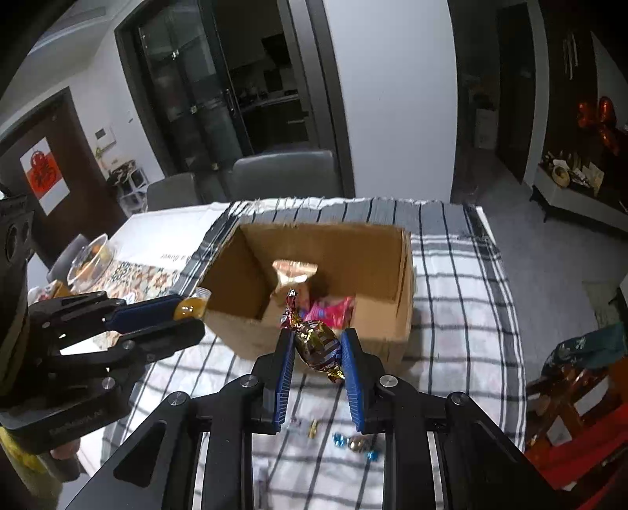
1. Between the surface at (265, 136) and the surface at (205, 80), what's closest to the camera?
surface at (205, 80)
2. Estimate depth: the surface at (148, 123). Give it in feet. Leave out the unit.
4.3
3. Could you check if the surface at (251, 314) is closer to the camera than 1 foot?
no
4. From where this photo was taken, how far away is the surface at (171, 125)? Give it in feet. Leave out the unit.
4.6
5. How much is the distance from the surface at (152, 181) to the surface at (265, 136)? Give it in feet. Leave out the unit.
6.4
6. What is the Euclidean distance between the surface at (148, 123) and the surface at (251, 314)? Give it in feet. Leave out the unit.
6.6
